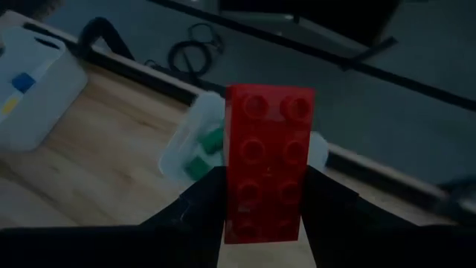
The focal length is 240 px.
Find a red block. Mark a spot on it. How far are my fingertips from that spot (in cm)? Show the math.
Where the fingertips would meet: pixel (264, 176), depth ≈ 10.9 cm
Red block: pixel (268, 115), depth ≈ 9.0 cm
Ahead = object depth - fingertip depth = 9.0 - 10.9 = -1.9 cm
Right of the fingertips ≈ 0.0 cm
Down from the fingertips ≈ -2.6 cm
Distance = √(ahead² + right² + down²) = √((-1.9)² + 0.0² + (-2.6)²) = 3.2 cm
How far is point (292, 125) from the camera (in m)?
0.092
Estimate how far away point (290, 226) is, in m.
0.099
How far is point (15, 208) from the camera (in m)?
0.375
